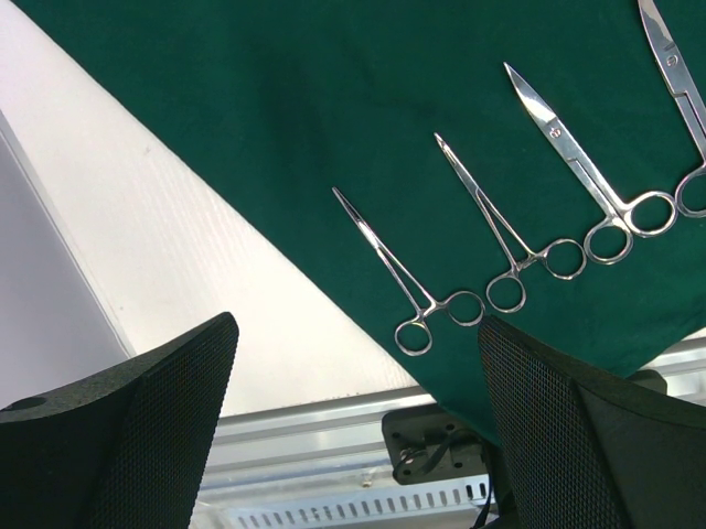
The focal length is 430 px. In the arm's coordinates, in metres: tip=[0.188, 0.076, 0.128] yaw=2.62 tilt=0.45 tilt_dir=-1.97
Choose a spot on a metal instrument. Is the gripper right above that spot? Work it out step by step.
Metal instrument: at (487, 206)
Spot straight below the gripper: (370, 221)
Offset right in the image ≈ 0.067 m
Offset up in the image ≈ 0.011 m
Image right, in the arm's axes = (cos(yaw), sin(yaw)) = (cos(2.62), sin(2.62)) = (-0.867, 0.498)
Image up, in the arm's axes = (-sin(yaw), cos(yaw)) = (-0.498, -0.867)
Move = offset right * image right + offset up * image up = 0.067 * (-0.867, 0.498) + 0.011 * (-0.498, -0.867) = (-0.064, 0.024) m
Goal = tip + move = (0.188, 0.076) + (-0.064, 0.024) = (0.124, 0.100) m
Length of the move = sqrt((-0.064)^2 + 0.024^2) = 0.068 m
Lined up (within 0.02 m)? 0.068 >= 0.02, so no
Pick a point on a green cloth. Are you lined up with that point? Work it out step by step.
Green cloth: at (290, 99)
Spot straight below the gripper: (370, 221)
Offset right in the image ≈ -0.044 m
Offset up in the image ≈ 0.068 m
Image right, in the arm's axes = (cos(yaw), sin(yaw)) = (cos(2.62), sin(2.62)) = (-0.867, 0.498)
Image up, in the arm's axes = (-sin(yaw), cos(yaw)) = (-0.498, -0.867)
Move = offset right * image right + offset up * image up = -0.044 * (-0.867, 0.498) + 0.068 * (-0.498, -0.867) = (0.004, -0.081) m
Goal = tip + move = (0.188, 0.076) + (0.004, -0.081) = (0.192, -0.005) m
Length of the move = sqrt(0.004^2 + (-0.081)^2) = 0.081 m
Lined up (within 0.02 m)? 0.081 >= 0.02, so no
